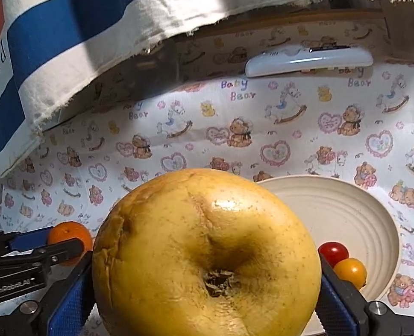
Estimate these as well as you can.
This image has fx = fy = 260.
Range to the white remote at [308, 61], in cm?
About 23.7cm.
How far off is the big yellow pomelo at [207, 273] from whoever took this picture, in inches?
About 3.0in.
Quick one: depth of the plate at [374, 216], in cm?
About 21.6cm.
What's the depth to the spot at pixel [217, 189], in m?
About 0.084m.
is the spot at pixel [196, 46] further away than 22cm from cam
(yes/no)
Yes.
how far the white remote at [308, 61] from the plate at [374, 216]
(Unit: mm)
About 167mm.
